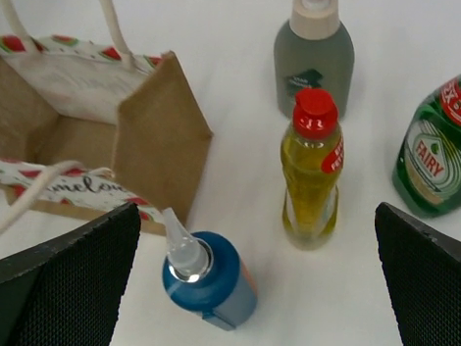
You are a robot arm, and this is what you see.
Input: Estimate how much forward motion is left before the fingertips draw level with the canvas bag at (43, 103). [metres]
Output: about 0.264 metres
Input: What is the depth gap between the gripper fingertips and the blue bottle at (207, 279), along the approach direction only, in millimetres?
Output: about 18 millimetres
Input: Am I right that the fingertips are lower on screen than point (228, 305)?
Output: no
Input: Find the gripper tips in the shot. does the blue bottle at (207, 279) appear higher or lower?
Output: lower
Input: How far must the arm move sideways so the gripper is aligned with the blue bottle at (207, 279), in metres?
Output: left by 0.033 metres
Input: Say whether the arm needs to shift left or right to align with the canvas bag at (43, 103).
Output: left
